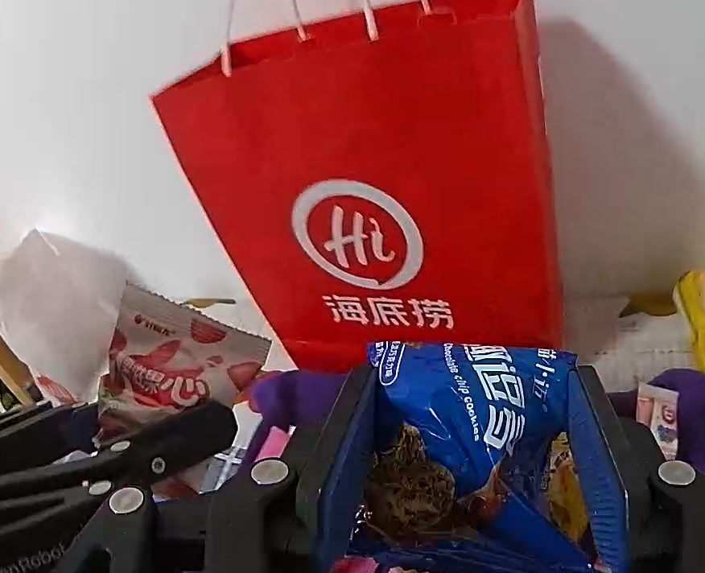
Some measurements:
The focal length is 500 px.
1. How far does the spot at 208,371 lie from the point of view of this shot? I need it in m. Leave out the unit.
0.184
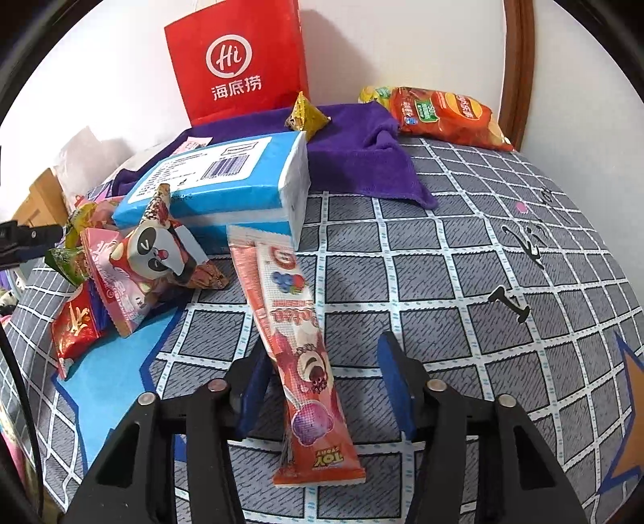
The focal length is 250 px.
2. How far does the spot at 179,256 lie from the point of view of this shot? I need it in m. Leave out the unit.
0.124
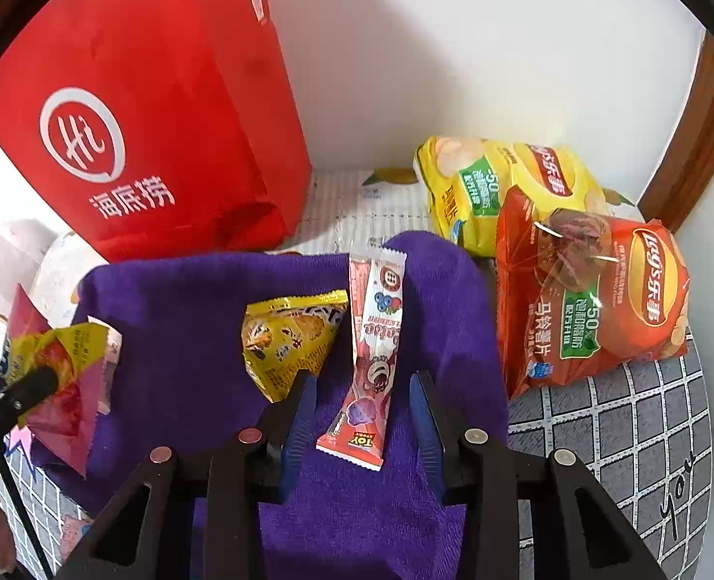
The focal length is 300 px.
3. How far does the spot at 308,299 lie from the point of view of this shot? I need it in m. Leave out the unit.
0.191
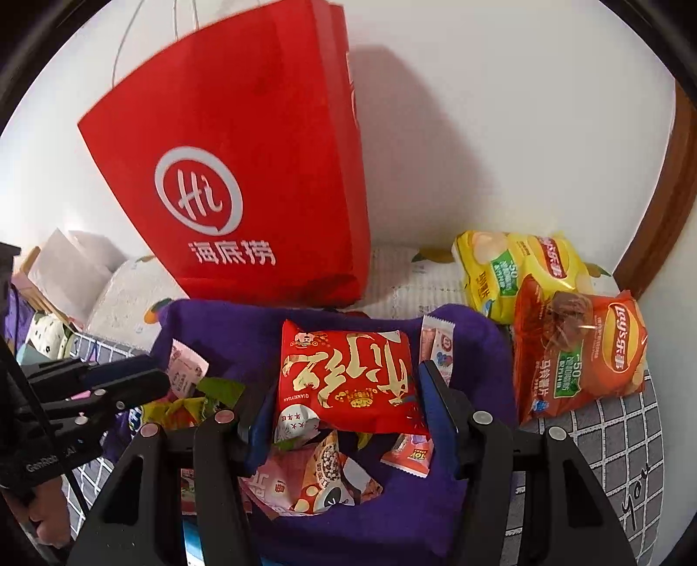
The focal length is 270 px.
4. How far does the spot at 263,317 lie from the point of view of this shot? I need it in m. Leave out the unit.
0.242
